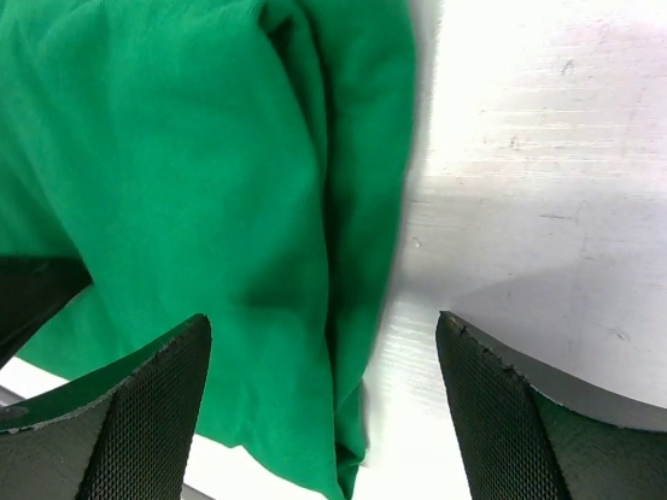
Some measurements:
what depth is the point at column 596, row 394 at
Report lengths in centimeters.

About 8.8 centimeters

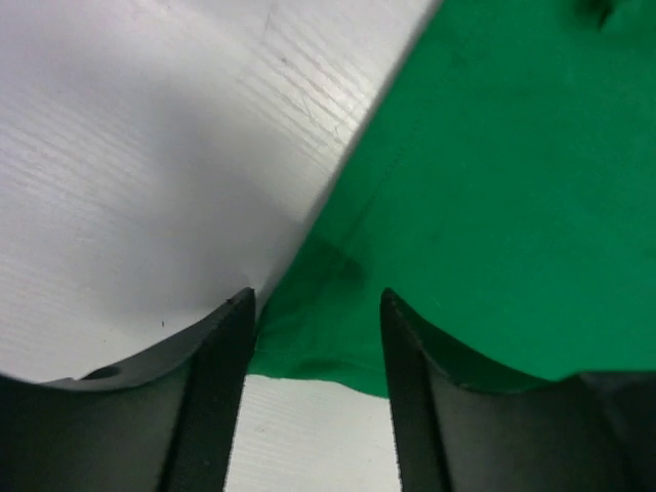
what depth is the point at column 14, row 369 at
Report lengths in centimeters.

About 13.7 centimeters

